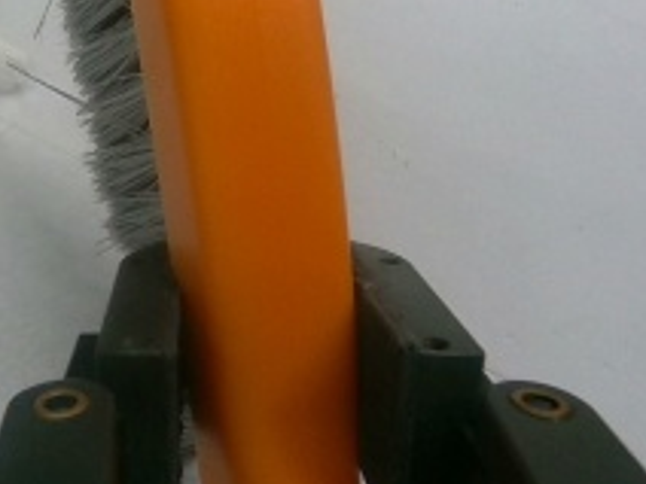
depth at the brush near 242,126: 80mm
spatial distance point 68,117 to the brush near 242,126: 142mm
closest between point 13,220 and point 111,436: point 111,436
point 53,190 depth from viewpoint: 185mm
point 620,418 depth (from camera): 183mm
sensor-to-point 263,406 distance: 85mm
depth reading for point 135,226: 130mm
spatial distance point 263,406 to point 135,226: 60mm
